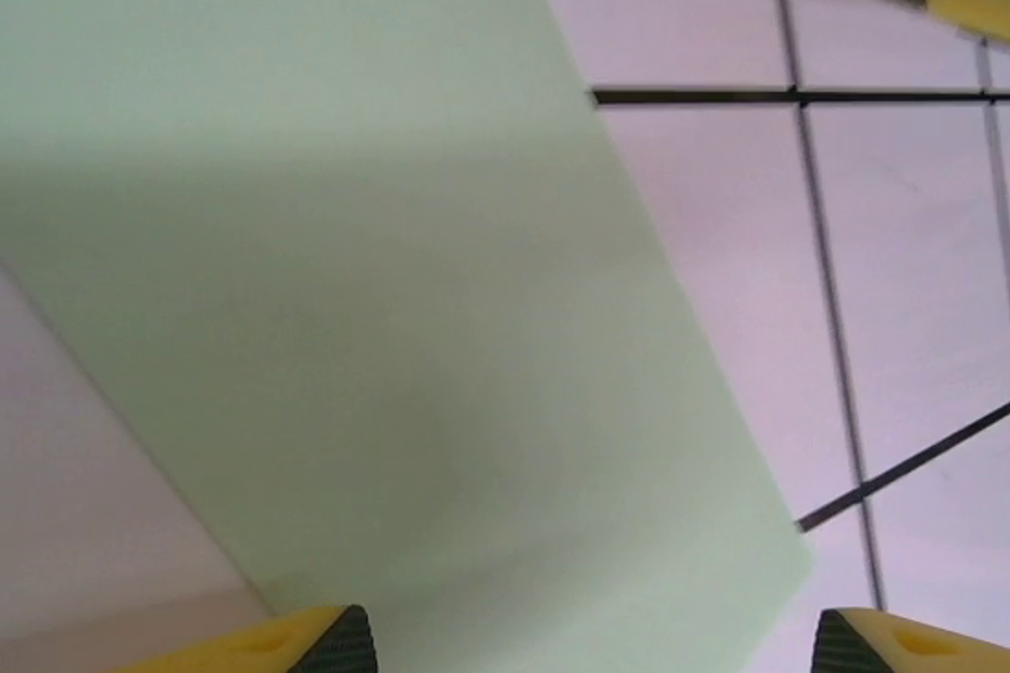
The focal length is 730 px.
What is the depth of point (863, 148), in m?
0.191
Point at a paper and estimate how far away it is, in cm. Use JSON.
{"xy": [405, 337], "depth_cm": 11.5}
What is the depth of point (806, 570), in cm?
17.3
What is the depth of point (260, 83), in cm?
10.3
